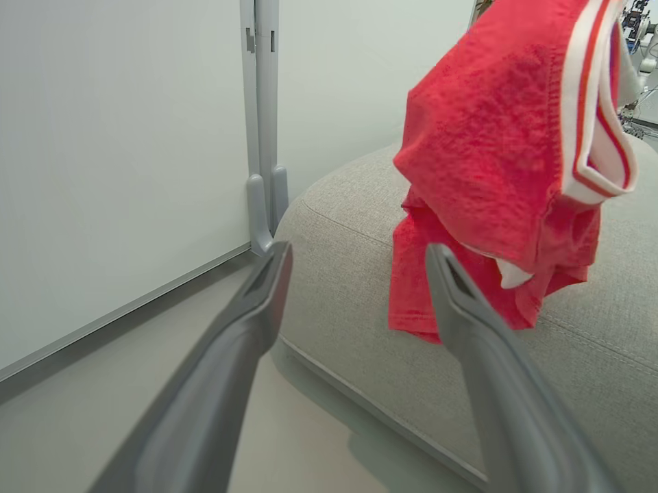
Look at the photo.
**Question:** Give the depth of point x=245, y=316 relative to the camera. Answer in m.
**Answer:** 0.077

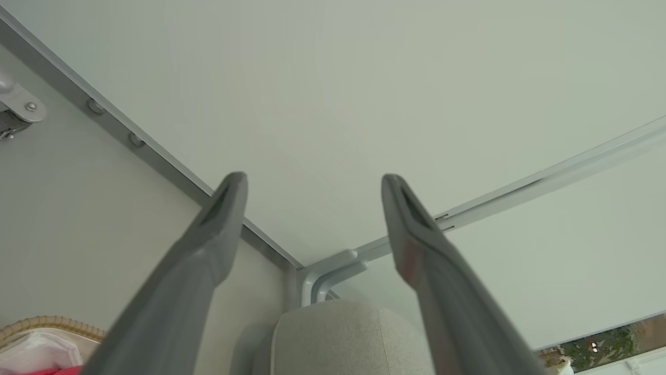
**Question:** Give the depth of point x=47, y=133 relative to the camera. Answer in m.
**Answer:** 0.520

